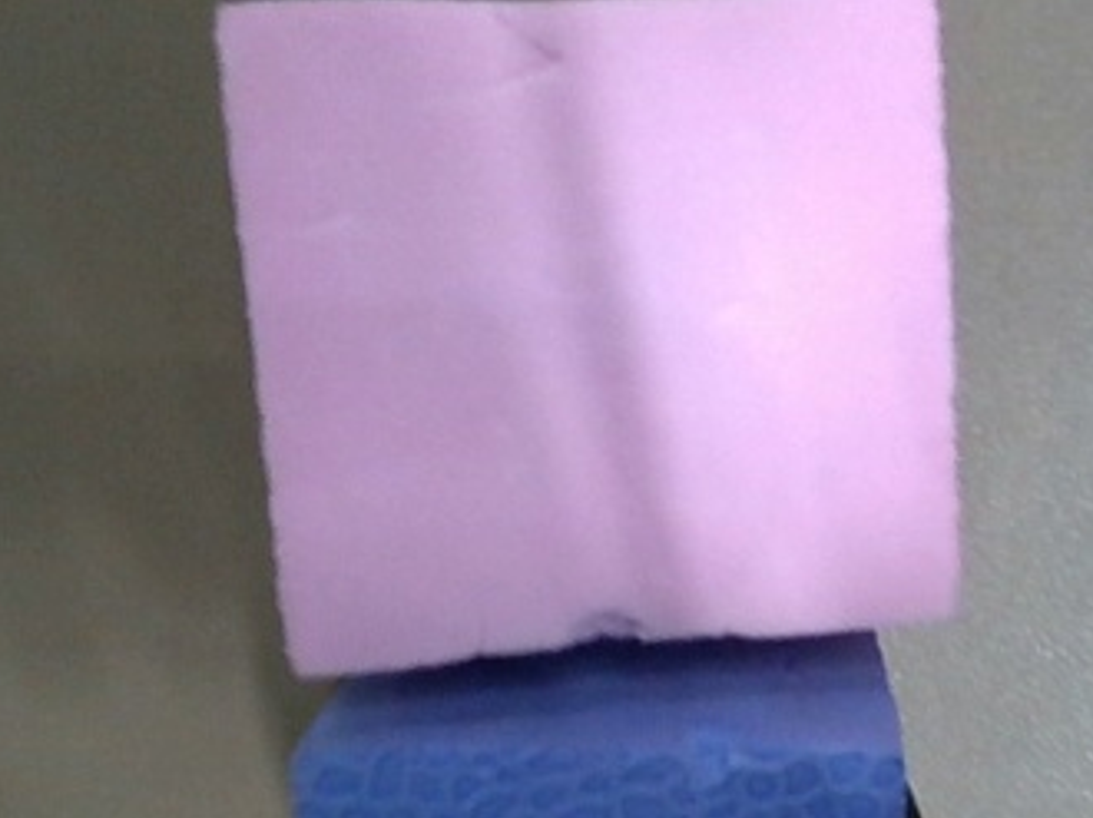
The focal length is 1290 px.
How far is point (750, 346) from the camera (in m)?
0.115
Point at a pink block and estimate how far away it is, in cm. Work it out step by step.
Location: (601, 263)
Edge pixels: (256, 341), (949, 288)
Apparent size = sqrt((949 - 256)^2 + (341 - 288)^2) = 695 px
Actual size: about 6.2 cm
Distance = focal length * actual size / apparent size = 1290 * 6.2 / 695 = 11.5 cm
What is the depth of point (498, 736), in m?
0.115
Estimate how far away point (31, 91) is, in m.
0.171
